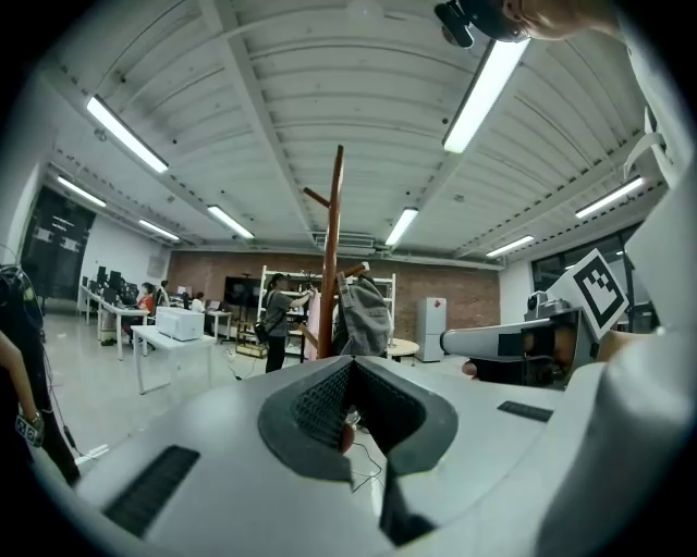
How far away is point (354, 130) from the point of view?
1.268 metres

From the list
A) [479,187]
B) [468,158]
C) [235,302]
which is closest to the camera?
[468,158]

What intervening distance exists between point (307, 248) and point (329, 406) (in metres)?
4.225

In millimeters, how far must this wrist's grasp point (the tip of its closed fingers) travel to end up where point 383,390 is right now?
35

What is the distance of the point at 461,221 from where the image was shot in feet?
8.725

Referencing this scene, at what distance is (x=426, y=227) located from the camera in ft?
10.134

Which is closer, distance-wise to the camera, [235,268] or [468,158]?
[468,158]

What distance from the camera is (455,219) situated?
2.634 meters

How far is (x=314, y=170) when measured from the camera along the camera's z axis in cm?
184.1

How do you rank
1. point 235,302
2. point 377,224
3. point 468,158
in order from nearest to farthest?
point 468,158
point 377,224
point 235,302

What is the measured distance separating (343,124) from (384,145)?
475mm

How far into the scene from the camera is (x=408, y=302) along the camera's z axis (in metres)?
3.871

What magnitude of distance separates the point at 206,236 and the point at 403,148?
5.032m

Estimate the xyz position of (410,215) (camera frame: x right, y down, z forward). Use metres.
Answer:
(0.821, -0.837, 2.105)

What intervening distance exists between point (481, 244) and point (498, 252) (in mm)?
447

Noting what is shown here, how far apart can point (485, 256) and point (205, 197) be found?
262.16 inches

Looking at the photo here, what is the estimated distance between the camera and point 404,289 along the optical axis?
3.945 metres

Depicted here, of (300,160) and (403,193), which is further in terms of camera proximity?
(403,193)

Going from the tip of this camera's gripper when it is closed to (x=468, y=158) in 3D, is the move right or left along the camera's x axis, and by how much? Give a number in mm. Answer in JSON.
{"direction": "right", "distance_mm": 1315}

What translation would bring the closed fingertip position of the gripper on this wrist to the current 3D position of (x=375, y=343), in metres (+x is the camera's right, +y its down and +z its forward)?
(0.043, 0.083, 0.210)

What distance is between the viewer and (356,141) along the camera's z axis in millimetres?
1412

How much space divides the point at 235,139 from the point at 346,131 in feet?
3.983

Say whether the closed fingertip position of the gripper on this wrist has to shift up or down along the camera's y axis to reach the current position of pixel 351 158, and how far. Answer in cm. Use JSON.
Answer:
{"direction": "up", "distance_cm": 140.9}

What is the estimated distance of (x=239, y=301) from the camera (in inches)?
143.46

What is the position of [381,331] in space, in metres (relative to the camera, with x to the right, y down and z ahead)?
(0.066, 0.115, 0.332)

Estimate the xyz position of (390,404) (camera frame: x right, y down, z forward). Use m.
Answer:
(0.021, 0.067, 0.073)

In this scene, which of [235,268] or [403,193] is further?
[235,268]
